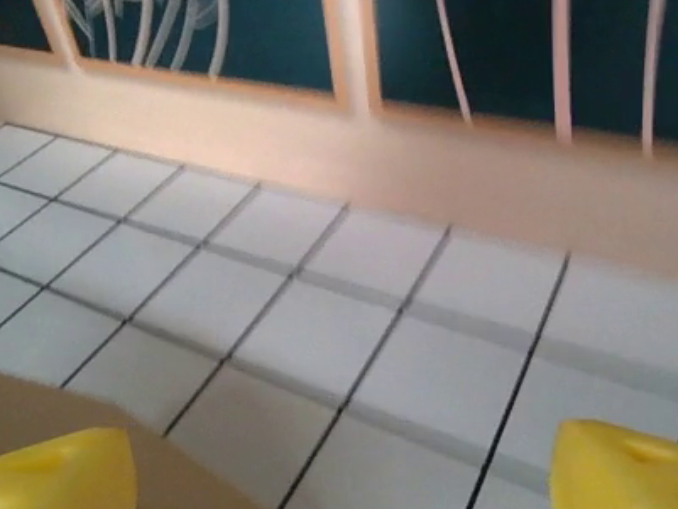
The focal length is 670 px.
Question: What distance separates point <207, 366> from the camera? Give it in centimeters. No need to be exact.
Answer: 49

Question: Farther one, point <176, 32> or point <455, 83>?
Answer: point <176, 32>

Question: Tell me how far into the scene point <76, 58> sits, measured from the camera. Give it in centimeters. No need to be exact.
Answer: 69

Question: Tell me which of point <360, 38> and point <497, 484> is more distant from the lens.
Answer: point <360, 38>

